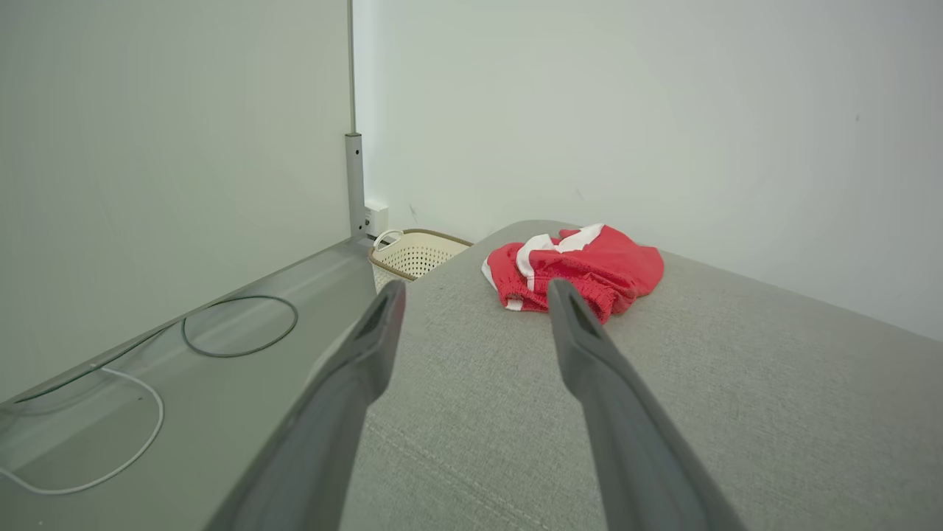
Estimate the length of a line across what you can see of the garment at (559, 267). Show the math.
True size ≈ 20.2 cm
Edge pixels: (488, 257), (658, 281)
Size in pixels = sqrt((658 - 488)^2 + (281 - 257)^2) = 172 px
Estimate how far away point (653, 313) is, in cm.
36.9
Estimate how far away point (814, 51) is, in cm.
50.2
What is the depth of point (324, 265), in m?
1.070
